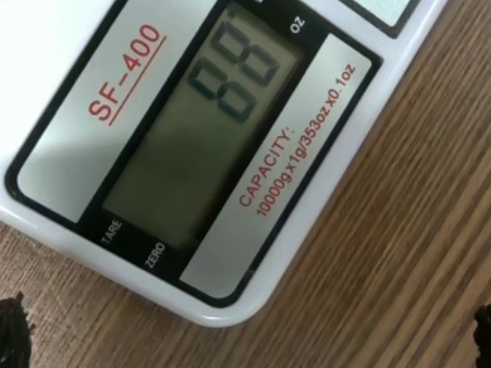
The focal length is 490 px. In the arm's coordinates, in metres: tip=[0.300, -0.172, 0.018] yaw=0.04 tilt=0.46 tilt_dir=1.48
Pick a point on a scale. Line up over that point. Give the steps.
Scale: at (133, 83)
Where the gripper would land: (258, 308)
Offset right in the picture: about -0.027 m
Offset up in the picture: about 0.049 m
Picture right, in the arm's axes = (cos(yaw), sin(yaw)) = (cos(0.04), sin(0.04)) = (0.999, 0.040)
Picture up, in the arm's axes = (-sin(yaw), cos(yaw)) = (-0.040, 0.999)
Move = offset right * picture right + offset up * picture up = -0.027 * (0.999, 0.040) + 0.049 * (-0.040, 0.999) = (-0.029, 0.048) m
Goal = tip + move = (0.300, -0.172) + (-0.029, 0.048) = (0.271, -0.124) m
Length of the move = sqrt((-0.029)^2 + 0.048^2) = 0.056 m
Lined up before the move (within 0.02 m)? 0.056 >= 0.02, so no
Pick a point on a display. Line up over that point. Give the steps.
Display: at (166, 195)
Where the gripper would land: (258, 308)
Offset right in the picture: about -0.020 m
Offset up in the picture: about 0.026 m
Picture right, in the arm's axes = (cos(yaw), sin(yaw)) = (cos(0.04), sin(0.04)) = (0.999, 0.040)
Picture up, in the arm's axes = (-sin(yaw), cos(yaw)) = (-0.040, 0.999)
Move = offset right * picture right + offset up * picture up = -0.020 * (0.999, 0.040) + 0.026 * (-0.040, 0.999) = (-0.021, 0.025) m
Goal = tip + move = (0.300, -0.172) + (-0.021, 0.025) = (0.279, -0.147) m
Length of the move = sqrt((-0.021)^2 + 0.025^2) = 0.033 m
Lined up before the move (within 0.02 m)? 0.033 >= 0.02, so no
